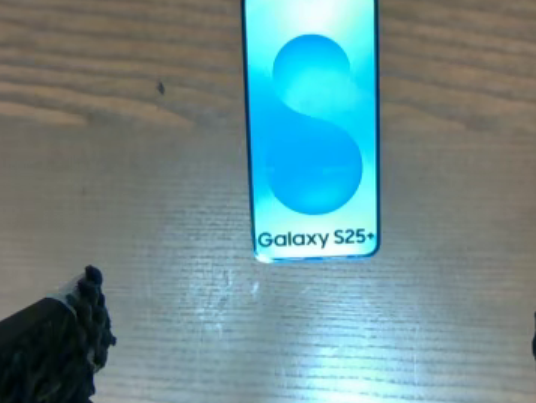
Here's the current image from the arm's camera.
From the jaws, how far left or right is the phone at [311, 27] in centimetres? -> Measured sideways from the fingers, the position of the phone is 0.8 cm to the left.
Give the vertical distance between the gripper's pointing direction and the phone in the hand-mounted camera view. Report lengths in centimetres. -> In the gripper frame, the vertical correction needed to align with the phone is 1.1 cm up.
What's the z-distance of the phone from the camera in centimetres? -> In camera coordinates, the phone has a depth of 26.8 cm.
